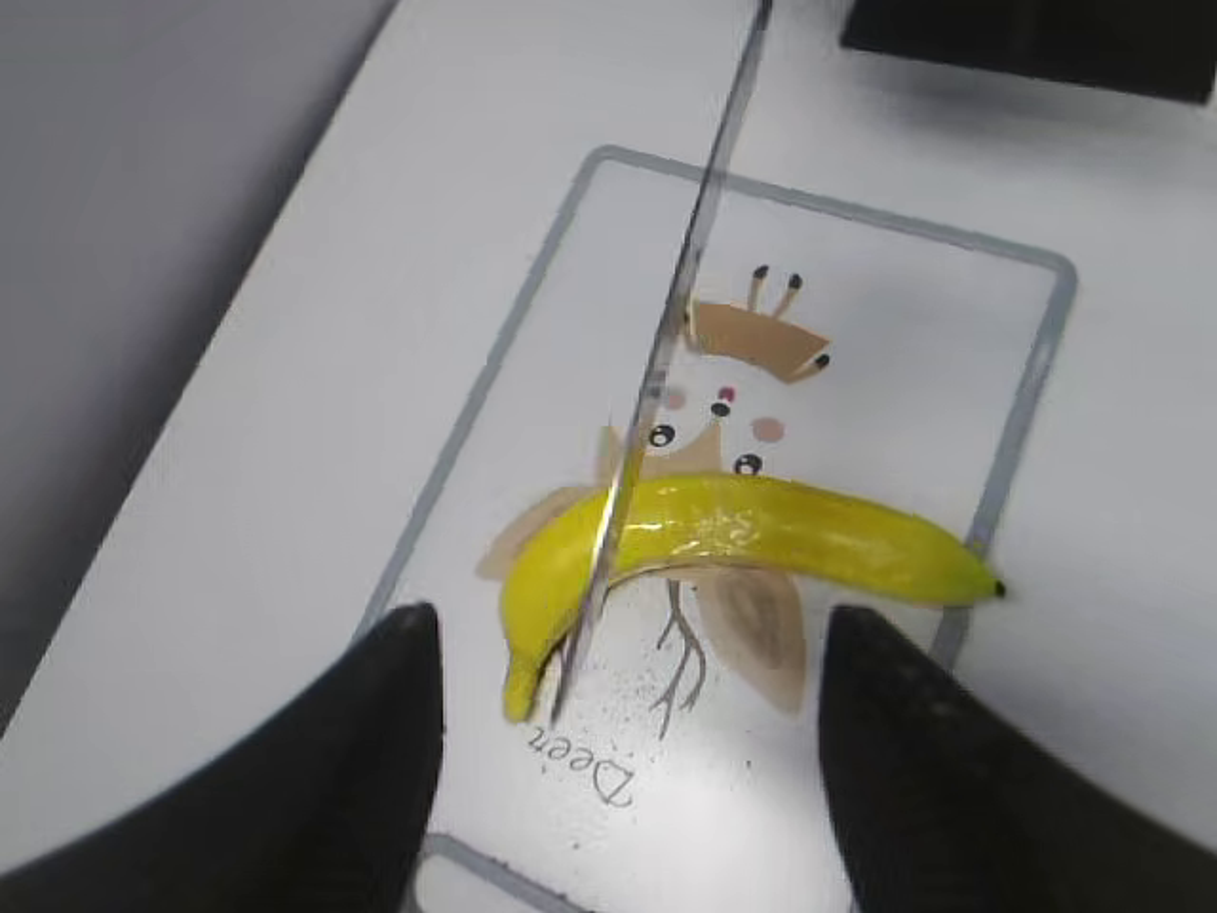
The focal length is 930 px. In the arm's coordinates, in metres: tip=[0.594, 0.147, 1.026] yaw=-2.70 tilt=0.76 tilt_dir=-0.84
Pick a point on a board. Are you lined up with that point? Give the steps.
Board: at (932, 381)
Spot straight below the gripper: (792, 749)
Error right in the image ~ 0.063 m
Error up in the image ~ 0.137 m
Image right, in the arm's axes = (cos(yaw), sin(yaw)) = (cos(-2.70), sin(-2.70)) = (-0.904, -0.427)
Image up, in the arm's axes = (-sin(yaw), cos(yaw)) = (0.427, -0.904)
Move = error right * image right + error up * image up = 0.063 * (-0.904, -0.427) + 0.137 * (0.427, -0.904) = (0.002, -0.151) m
New position = tip + move = (0.594, 0.147) + (0.002, -0.151) = (0.596, -0.004) m
Distance to move = sqrt(0.002**2 + (-0.151)**2) = 0.151 m
Lined up (within 0.02 m)? 0.151 >= 0.02, so no
